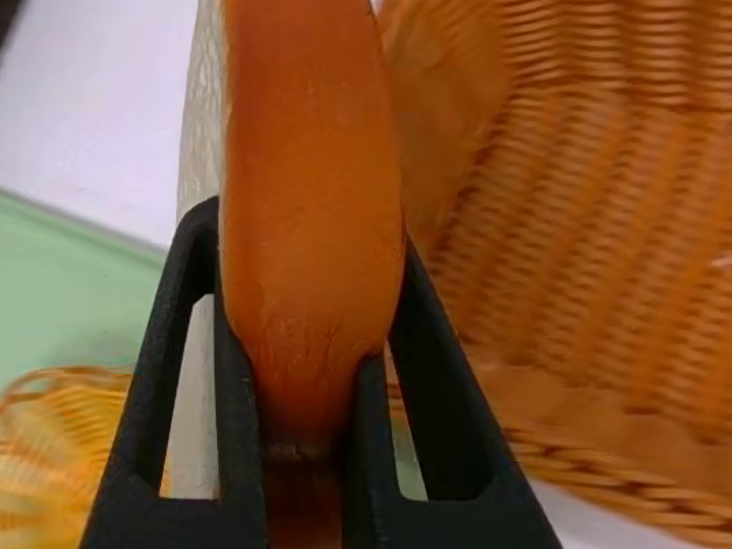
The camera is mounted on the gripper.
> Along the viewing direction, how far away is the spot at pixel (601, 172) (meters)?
0.380 m, roughly.
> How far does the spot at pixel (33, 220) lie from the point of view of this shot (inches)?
Looks like 16.8 in.
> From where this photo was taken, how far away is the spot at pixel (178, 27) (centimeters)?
About 45.6 cm from the camera.
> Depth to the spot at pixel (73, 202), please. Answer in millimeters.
It's about 427 mm away.
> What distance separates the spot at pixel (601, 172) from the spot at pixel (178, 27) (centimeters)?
Looks like 22.5 cm.
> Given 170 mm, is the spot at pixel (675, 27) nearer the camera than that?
No.
